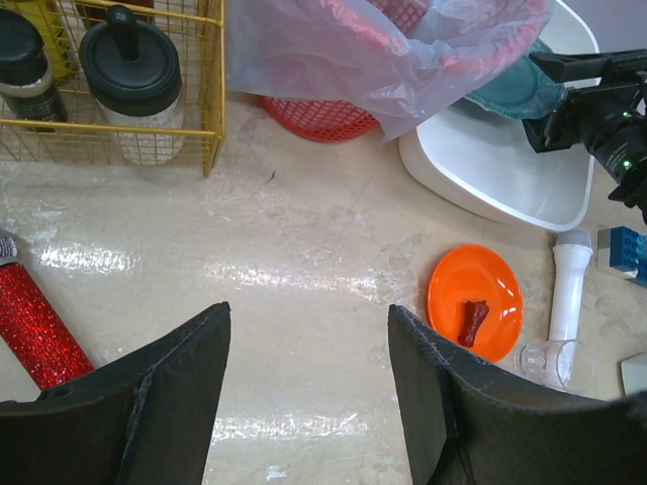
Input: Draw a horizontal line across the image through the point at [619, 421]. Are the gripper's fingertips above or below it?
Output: The gripper's fingertips appear above the point at [619, 421] in the image.
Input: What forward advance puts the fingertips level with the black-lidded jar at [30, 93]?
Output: Roughly 7.3 inches.
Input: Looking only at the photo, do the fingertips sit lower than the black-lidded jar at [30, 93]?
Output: Yes.
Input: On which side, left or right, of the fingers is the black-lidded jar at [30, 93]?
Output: I'm going with left.
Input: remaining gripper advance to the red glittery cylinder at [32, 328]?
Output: 3.0 inches along the approach axis.
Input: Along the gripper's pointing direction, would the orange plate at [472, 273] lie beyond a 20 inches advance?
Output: No.
